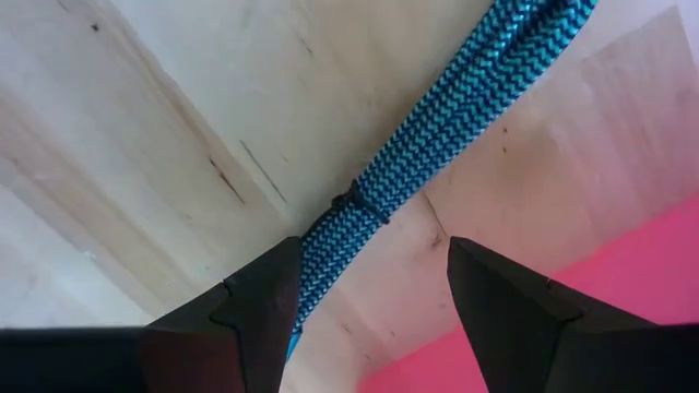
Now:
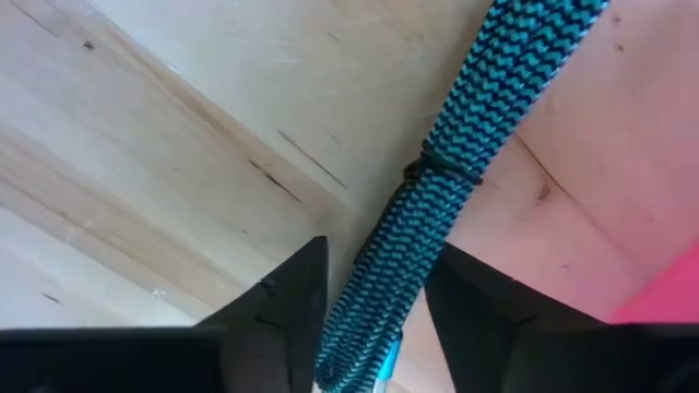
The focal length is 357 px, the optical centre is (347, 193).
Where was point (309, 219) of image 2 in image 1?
[247, 219]
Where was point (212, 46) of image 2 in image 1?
[204, 61]
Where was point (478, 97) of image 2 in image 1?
[397, 160]
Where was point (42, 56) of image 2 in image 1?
[47, 23]
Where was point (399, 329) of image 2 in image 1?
[299, 324]
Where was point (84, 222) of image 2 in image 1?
[36, 173]
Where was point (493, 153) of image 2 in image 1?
[400, 203]
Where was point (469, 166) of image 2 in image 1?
[380, 208]
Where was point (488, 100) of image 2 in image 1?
[403, 164]
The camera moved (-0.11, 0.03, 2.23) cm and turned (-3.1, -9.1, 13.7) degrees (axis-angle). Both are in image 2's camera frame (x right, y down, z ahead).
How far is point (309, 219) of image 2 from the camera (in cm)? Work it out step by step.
In image 1: (247, 219)
Lens distortion: small
With the camera's turn undone = (247, 219) rotated by (3.1, 9.1, -13.7) degrees = (312, 215)
Shift in y = 215 - 219 = -4 px, too small to triangulate
Depth by eye ≈ 10.6 cm
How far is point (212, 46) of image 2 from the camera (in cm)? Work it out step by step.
In image 1: (204, 61)
Lens distortion: small
With the camera's turn undone = (204, 61) rotated by (3.1, 9.1, -13.7) degrees = (236, 77)
Shift in y = 77 - 46 = 31 px
Pixels from centre = 77 - 193 = -116 px
Depth = (focal length · move down - pixels from centre · move ahead) / shift = (357 · 0.03 - (-116) · 2.23) / 31 = (10.71 - (-258.68)) / 31 = 269.39 / 31 = 8.7 cm
